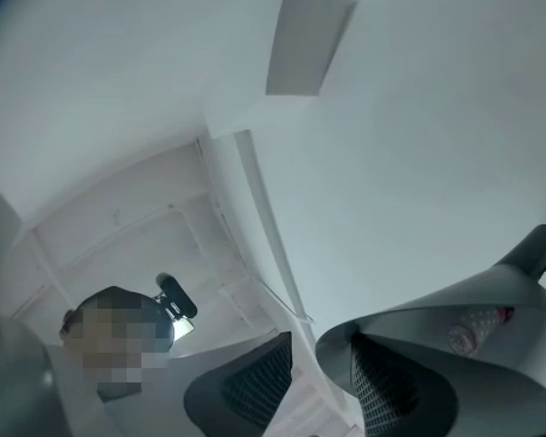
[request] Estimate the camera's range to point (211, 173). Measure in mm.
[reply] 1465 mm
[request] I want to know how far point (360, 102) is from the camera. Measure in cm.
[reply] 28.9 cm
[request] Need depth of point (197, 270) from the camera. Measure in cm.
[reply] 173.0 cm
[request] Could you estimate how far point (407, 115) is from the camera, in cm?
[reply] 22.0 cm
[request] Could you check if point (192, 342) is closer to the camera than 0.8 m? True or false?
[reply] false
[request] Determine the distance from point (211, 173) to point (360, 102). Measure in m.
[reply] 1.347 m
